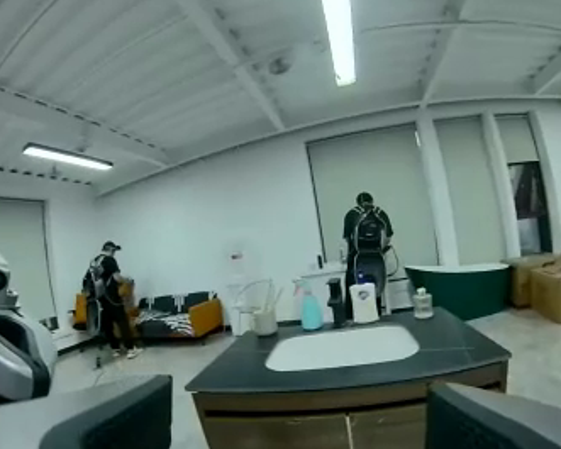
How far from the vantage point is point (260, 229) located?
12.250ft

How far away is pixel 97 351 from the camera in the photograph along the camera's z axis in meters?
3.316

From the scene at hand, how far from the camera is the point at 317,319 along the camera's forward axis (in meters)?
0.922

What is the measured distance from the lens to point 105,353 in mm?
3179

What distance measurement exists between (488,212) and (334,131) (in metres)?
2.480

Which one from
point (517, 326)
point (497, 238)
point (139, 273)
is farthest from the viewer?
point (139, 273)

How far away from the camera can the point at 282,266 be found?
11.753ft

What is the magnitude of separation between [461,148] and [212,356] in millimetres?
4325

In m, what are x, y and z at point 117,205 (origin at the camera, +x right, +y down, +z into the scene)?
(-3.119, -0.423, 4.549)

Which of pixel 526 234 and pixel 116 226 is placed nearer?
pixel 526 234

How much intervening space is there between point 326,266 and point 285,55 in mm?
2434

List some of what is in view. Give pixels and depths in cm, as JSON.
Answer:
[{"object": "teal bottle", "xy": [312, 312], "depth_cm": 92.5}, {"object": "counter", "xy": [453, 343], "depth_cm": 55.8}]

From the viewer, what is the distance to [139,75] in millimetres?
2202

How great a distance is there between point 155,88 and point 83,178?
297.7 centimetres

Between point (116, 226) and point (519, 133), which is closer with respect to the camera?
point (519, 133)

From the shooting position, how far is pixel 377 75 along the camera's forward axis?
2.789 metres

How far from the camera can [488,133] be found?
2966mm

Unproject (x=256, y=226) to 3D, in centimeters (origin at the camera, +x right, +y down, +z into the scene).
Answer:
(-34.8, 2.1, 375.2)
